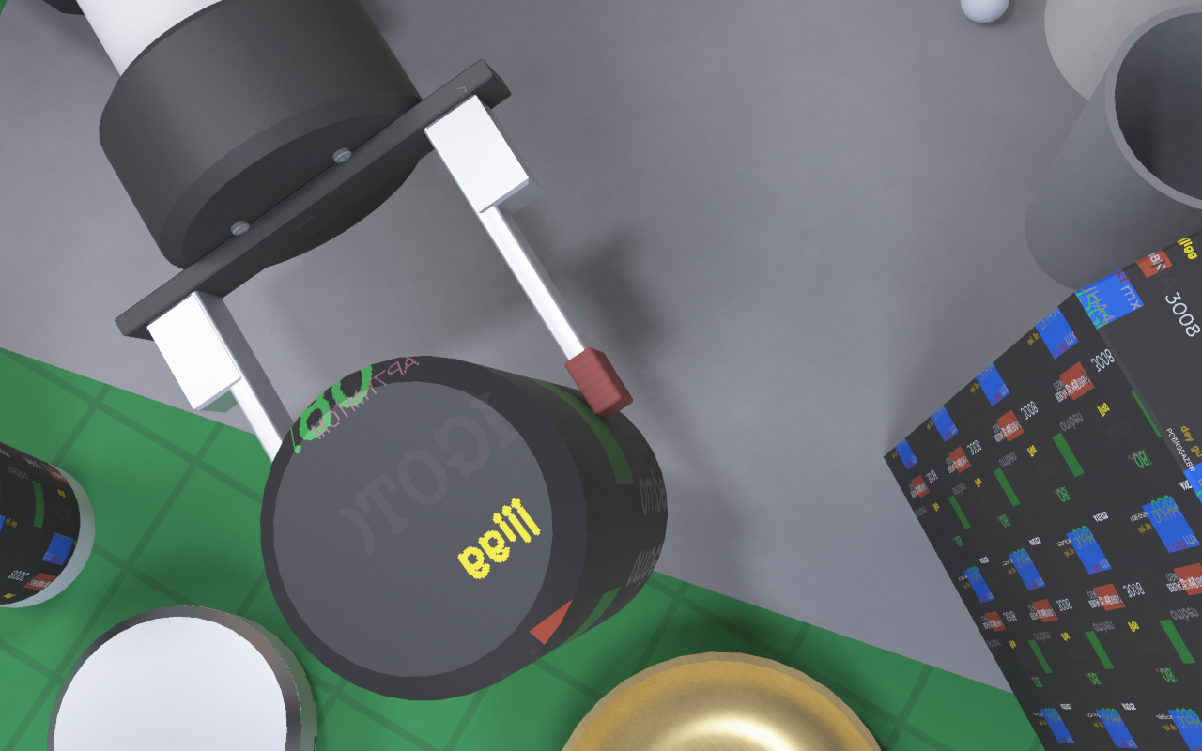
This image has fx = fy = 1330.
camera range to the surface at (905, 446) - 467 millimetres.
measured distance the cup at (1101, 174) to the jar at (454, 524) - 261 millimetres.
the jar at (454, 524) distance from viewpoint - 279 millimetres.
